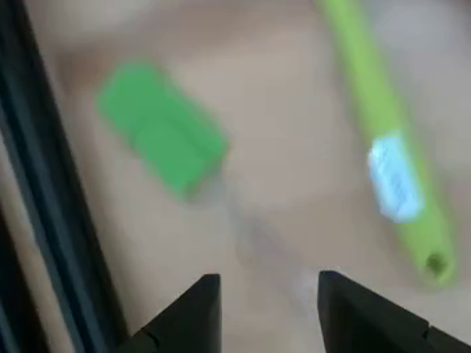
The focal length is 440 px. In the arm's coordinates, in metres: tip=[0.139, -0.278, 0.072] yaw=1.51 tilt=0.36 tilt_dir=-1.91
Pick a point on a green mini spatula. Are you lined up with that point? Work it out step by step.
Green mini spatula: at (162, 131)
Going straight down, the gripper lands at: (319, 207)
Offset right in the picture ≈ -0.074 m
Offset up in the picture ≈ 0.032 m
Picture right, in the arm's axes = (cos(yaw), sin(yaw)) = (cos(1.51), sin(1.51)) = (0.061, 0.998)
Picture up, in the arm's axes = (-sin(yaw), cos(yaw)) = (-0.998, 0.061)
Move = offset right * picture right + offset up * picture up = -0.074 * (0.061, 0.998) + 0.032 * (-0.998, 0.061) = (-0.036, -0.072) m
Goal = tip + move = (0.139, -0.278) + (-0.036, -0.072) = (0.103, -0.350) m
Length of the move = sqrt((-0.036)^2 + (-0.072)^2) = 0.080 m
Lined up (within 0.02 m)? 0.080 >= 0.02, so no
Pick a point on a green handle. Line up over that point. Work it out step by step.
Green handle: at (382, 127)
Going straight down, the gripper lands at: (319, 207)
Offset right in the picture ≈ 0.024 m
Offset up in the picture ≈ 0.036 m
Picture right, in the arm's axes = (cos(yaw), sin(yaw)) = (cos(1.51), sin(1.51)) = (0.061, 0.998)
Picture up, in the arm's axes = (-sin(yaw), cos(yaw)) = (-0.998, 0.061)
Move = offset right * picture right + offset up * picture up = 0.024 * (0.061, 0.998) + 0.036 * (-0.998, 0.061) = (-0.034, 0.026) m
Goal = tip + move = (0.139, -0.278) + (-0.034, 0.026) = (0.105, -0.252) m
Length of the move = sqrt((-0.034)^2 + 0.026^2) = 0.043 m
Already lined up (within 0.02 m)? 0.043 >= 0.02, so no
